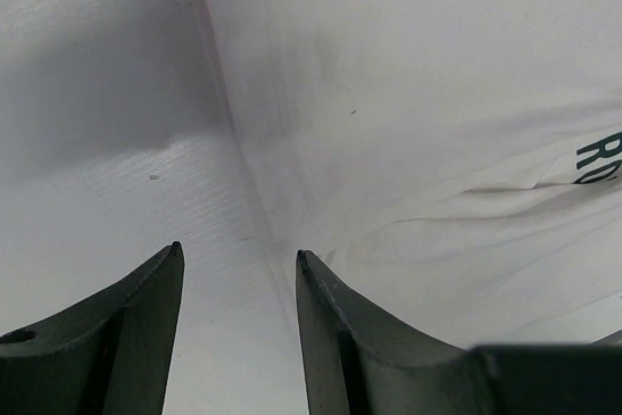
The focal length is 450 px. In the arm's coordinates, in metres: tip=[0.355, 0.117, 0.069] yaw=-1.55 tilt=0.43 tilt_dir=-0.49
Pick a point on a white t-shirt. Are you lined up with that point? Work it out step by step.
White t-shirt: at (421, 82)
Going straight down, the gripper lands at: (215, 180)
Error right in the picture ≈ 0.092 m
Error up in the picture ≈ 0.041 m
Picture right, in the arm's axes = (cos(yaw), sin(yaw)) = (cos(-1.55), sin(-1.55)) = (0.021, -1.000)
Picture up, in the arm's axes = (-sin(yaw), cos(yaw)) = (1.000, 0.021)
Move = error right × picture right + error up × picture up = 0.092 × (0.021, -1.000) + 0.041 × (1.000, 0.021) = (0.043, -0.091) m
New position = tip + move = (0.355, 0.117) + (0.043, -0.091) = (0.398, 0.026) m
Length of the move = √(0.043² + (-0.091)²) = 0.101 m
Lined up (within 0.02 m)? 0.101 ≥ 0.02, so no
